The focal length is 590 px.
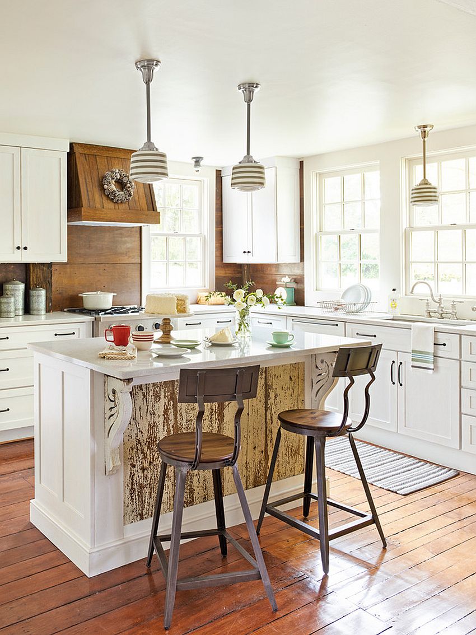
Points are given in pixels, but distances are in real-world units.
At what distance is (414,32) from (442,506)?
2680mm

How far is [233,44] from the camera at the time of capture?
9.64 ft

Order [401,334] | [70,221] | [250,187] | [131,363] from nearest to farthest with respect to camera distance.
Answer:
1. [131,363]
2. [250,187]
3. [401,334]
4. [70,221]

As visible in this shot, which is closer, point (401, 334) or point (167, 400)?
point (167, 400)

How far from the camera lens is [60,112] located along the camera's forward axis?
4.30 m

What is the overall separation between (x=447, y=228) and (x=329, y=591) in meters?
3.40

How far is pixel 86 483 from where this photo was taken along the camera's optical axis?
2795mm

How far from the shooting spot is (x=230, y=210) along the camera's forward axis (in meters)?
6.73

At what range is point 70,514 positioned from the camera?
2.96 metres

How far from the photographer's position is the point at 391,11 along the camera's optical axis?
2582 millimetres

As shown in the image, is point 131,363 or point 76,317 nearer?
point 131,363

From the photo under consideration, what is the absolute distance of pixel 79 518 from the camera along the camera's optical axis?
9.43 ft

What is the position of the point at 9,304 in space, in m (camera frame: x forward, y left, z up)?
(5.14, 2.00, 0.11)

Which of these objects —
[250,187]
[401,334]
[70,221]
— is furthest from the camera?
[70,221]

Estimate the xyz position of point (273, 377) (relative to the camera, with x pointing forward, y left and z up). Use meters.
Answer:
(3.48, -0.21, -0.36)

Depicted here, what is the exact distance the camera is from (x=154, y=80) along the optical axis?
3.49 metres

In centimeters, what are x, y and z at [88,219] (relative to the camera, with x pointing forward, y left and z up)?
(523, 133, 87)

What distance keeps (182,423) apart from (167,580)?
2.91 feet

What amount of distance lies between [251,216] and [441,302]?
93.5 inches

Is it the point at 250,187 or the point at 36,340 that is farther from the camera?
the point at 36,340

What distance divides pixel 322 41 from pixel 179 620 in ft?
9.02

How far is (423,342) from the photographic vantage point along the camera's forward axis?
173 inches

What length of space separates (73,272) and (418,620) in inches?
176
